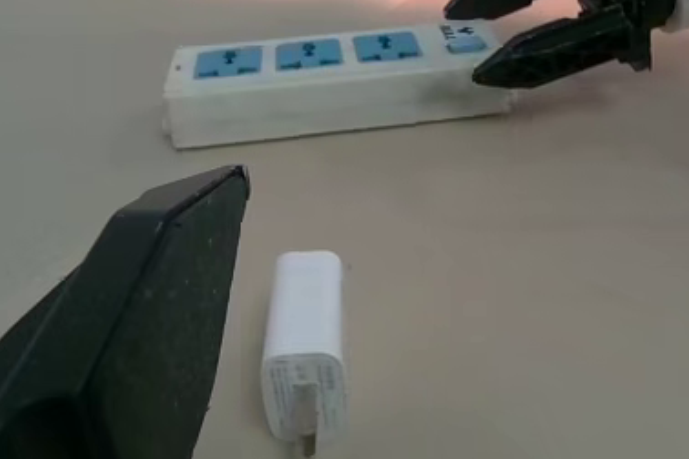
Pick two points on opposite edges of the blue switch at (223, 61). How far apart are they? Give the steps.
Actual span ≈ 3.5 cm
Endpoints: (196, 65), (261, 58)
Span in the image = √((261 - 196)² + (65 - 58)²) = 65 px
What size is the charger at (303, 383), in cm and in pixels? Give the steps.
Actual span ≈ 6.4 cm
Endpoints: (303, 252), (303, 456)
Span in the image = 456 - 252 = 204 px
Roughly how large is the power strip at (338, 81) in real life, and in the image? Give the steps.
Actual span ≈ 15.7 cm
Endpoints: (165, 100), (473, 67)
Span in the image = √((473 - 165)² + (100 - 67)²) = 310 px
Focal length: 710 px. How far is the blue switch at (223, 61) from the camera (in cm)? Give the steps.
Depth = focal length × actual span / span in the image = 710 × 3.5 / 65 = 38.2 cm
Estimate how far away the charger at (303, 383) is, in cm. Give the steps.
Depth = focal length × actual span / span in the image = 710 × 6.4 / 204 = 22.3 cm
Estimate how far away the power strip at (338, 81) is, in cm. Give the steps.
Depth = focal length × actual span / span in the image = 710 × 15.7 / 310 = 36.0 cm
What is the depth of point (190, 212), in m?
0.081
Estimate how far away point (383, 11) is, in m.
0.522
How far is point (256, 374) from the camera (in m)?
0.246
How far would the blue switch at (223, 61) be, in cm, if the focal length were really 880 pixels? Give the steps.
Depth = focal length × actual span / span in the image = 880 × 3.5 / 65 = 47.4 cm
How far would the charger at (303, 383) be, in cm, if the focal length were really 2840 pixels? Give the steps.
Depth = focal length × actual span / span in the image = 2840 × 6.4 / 204 = 89.1 cm
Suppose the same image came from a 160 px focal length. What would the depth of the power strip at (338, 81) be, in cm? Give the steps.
Depth = focal length × actual span / span in the image = 160 × 15.7 / 310 = 8.1 cm
